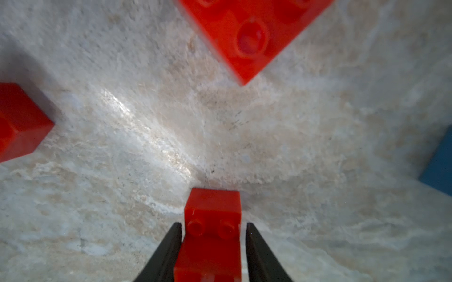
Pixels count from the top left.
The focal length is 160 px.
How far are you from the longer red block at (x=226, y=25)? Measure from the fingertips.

about 0.095 meters

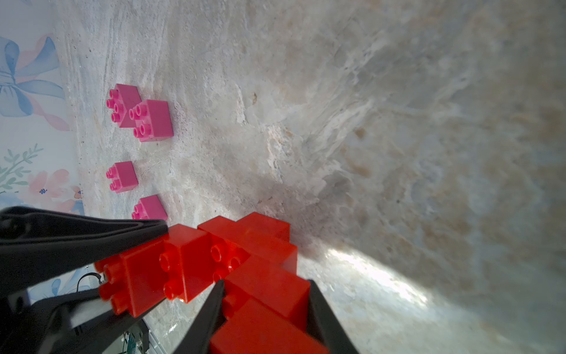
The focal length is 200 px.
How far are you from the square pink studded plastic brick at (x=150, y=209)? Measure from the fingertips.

about 0.190 meters

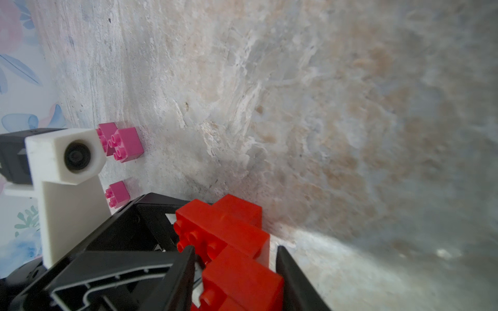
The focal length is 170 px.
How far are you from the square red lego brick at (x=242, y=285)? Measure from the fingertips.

about 0.026 meters

